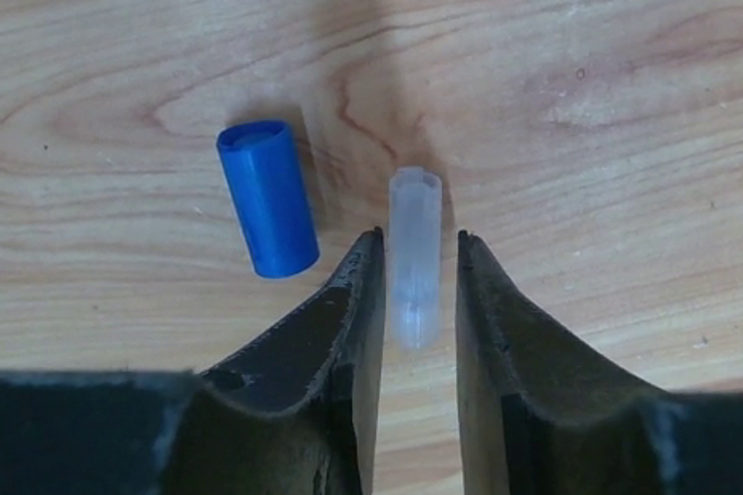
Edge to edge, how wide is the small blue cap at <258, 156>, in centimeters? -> 1.5cm
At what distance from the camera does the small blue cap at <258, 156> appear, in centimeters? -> 13.7cm
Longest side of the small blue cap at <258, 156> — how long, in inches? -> 1.3in
